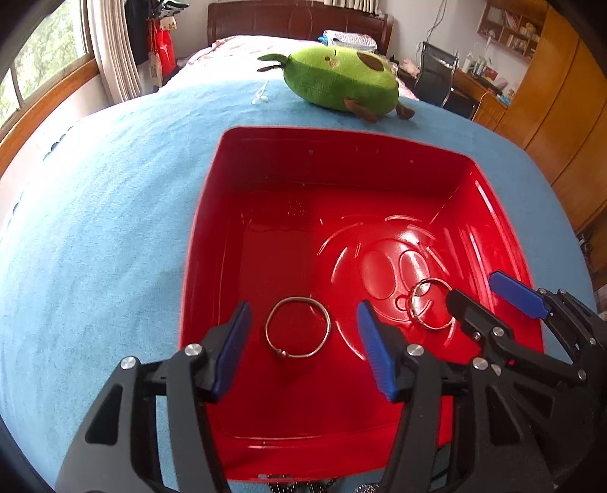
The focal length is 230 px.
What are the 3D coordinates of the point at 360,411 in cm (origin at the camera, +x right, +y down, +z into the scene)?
(3.9, 11.5, 13.3)

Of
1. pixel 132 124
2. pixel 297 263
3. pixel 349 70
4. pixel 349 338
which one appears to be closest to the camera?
pixel 349 338

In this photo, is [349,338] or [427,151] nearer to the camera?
[349,338]

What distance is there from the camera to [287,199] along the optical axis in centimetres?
21.5

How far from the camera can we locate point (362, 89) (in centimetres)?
26.1

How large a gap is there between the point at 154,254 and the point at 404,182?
25.3cm

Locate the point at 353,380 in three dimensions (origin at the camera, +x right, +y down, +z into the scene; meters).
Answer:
(0.035, 0.093, 0.145)

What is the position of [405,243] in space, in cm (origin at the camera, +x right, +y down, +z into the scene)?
(9.6, -0.6, 20.6)

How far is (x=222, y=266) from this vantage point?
171 mm

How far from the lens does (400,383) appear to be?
2.46 inches

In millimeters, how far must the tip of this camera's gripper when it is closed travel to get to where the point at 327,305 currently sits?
45

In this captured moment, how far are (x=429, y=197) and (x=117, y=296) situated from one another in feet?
1.097

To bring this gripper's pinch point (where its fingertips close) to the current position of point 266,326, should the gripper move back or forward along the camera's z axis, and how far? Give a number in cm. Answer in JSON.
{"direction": "forward", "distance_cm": 2.7}

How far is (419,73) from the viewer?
155.1 cm

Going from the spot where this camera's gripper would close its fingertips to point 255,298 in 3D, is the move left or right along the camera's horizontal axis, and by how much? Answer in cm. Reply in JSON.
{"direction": "left", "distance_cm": 3.6}

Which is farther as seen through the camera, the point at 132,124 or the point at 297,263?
the point at 132,124

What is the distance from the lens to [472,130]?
0.382 meters

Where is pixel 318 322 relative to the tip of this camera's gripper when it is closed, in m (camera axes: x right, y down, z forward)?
(0.011, 0.018, 0.034)

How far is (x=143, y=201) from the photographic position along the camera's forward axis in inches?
7.90

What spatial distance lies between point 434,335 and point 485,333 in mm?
83

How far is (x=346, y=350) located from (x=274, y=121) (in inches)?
11.19

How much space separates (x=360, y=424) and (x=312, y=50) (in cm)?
41.9

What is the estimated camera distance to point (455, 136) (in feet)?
1.111

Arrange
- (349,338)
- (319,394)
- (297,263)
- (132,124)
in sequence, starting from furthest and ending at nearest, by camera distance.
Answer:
(132,124) > (297,263) > (349,338) > (319,394)

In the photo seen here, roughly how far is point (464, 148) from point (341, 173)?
0.996 feet

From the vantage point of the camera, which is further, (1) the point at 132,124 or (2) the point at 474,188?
(1) the point at 132,124

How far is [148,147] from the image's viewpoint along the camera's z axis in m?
0.246
